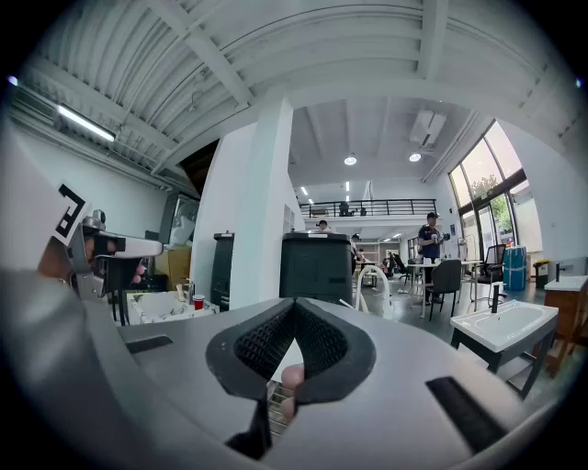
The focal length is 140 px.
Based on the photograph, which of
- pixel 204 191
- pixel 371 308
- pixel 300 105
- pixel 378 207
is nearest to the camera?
pixel 300 105

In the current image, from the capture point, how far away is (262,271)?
2.348 ft

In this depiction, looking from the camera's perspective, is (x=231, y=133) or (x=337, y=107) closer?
(x=231, y=133)

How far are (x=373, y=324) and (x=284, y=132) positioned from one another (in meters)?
1.309

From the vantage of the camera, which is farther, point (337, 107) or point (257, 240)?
point (337, 107)

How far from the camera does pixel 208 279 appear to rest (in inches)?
51.71

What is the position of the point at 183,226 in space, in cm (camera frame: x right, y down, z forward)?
(-180.6, -8.7, 188.9)

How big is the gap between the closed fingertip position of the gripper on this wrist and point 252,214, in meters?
0.749

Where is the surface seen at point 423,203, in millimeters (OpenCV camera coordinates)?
(5408, -1199, 4567)

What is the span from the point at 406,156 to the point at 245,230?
696.4 centimetres

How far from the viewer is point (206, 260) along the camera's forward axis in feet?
4.360

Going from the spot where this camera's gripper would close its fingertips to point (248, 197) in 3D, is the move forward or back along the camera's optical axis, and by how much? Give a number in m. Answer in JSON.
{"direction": "forward", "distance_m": 0.724}

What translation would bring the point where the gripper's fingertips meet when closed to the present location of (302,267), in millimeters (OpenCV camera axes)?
(61, 200, 848)

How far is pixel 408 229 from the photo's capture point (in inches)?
198.44

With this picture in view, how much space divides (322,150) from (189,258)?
6.044 metres

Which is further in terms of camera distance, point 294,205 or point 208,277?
point 294,205

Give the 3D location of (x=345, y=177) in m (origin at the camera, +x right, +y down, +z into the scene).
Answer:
(2.331, -2.480, 5.909)

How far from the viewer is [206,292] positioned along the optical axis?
1272mm

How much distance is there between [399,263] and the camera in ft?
14.333

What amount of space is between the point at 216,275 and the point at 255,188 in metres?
0.931

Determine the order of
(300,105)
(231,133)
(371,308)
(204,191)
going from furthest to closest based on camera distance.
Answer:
(371,308) → (231,133) → (204,191) → (300,105)

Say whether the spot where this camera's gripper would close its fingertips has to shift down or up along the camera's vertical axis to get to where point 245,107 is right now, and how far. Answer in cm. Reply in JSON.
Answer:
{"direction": "up", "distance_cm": 143.4}

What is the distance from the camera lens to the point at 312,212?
21.532ft

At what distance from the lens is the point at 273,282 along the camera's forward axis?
826 mm

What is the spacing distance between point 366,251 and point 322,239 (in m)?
6.213

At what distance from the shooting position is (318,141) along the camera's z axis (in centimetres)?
494.4

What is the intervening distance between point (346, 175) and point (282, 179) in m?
5.874
